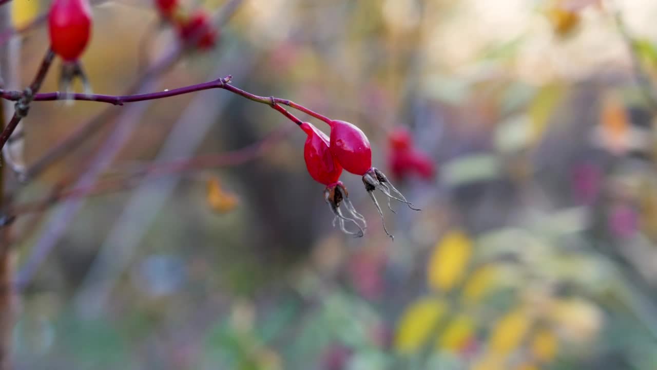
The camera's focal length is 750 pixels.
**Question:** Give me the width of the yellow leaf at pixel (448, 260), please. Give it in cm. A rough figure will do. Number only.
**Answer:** 2

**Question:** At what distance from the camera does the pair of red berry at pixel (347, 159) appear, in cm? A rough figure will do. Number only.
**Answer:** 18

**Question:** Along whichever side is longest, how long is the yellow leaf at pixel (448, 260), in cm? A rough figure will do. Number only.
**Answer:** 3

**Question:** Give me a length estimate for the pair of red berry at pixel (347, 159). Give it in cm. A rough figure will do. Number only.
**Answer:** 4

